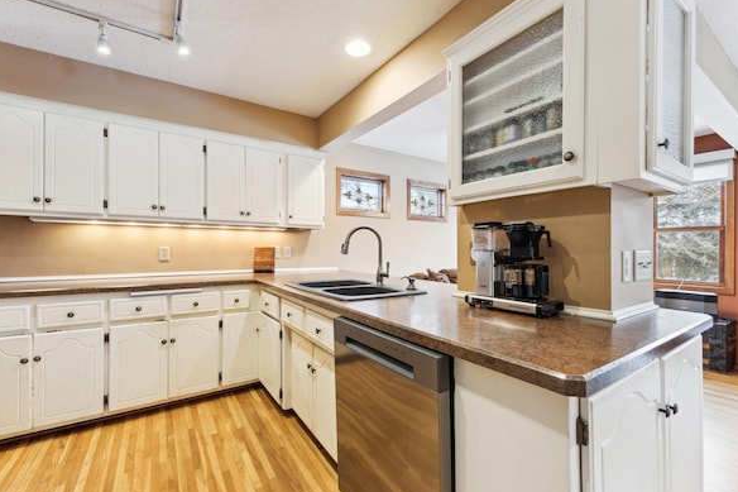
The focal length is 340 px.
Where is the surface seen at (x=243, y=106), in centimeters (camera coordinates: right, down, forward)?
(-113, -125, 302)

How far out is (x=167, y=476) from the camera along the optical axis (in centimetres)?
172

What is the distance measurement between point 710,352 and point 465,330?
160 inches

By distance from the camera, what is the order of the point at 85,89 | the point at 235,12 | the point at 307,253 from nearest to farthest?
the point at 235,12
the point at 85,89
the point at 307,253

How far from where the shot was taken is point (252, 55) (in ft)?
7.65

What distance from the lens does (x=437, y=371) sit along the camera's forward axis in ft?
3.30

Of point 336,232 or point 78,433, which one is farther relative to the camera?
point 336,232

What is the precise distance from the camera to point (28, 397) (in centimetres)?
197

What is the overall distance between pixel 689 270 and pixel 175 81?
568cm

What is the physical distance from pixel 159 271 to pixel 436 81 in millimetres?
2597

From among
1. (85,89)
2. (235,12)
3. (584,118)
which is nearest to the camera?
(584,118)

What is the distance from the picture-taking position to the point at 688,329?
3.68 feet

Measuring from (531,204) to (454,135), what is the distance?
472mm

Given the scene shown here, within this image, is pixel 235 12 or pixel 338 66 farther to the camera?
pixel 338 66

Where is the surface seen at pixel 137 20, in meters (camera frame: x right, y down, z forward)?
(-1.36, -1.32, 1.95)

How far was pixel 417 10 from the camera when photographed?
190cm

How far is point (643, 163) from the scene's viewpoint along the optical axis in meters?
1.08

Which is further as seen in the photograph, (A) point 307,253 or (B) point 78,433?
(A) point 307,253

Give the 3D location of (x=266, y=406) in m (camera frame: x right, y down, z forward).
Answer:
(-0.75, 1.16, 2.47)

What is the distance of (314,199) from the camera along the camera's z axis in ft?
10.9

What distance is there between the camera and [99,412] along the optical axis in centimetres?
217

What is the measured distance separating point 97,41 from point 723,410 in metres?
4.99

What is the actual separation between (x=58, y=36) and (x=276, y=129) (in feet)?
5.11
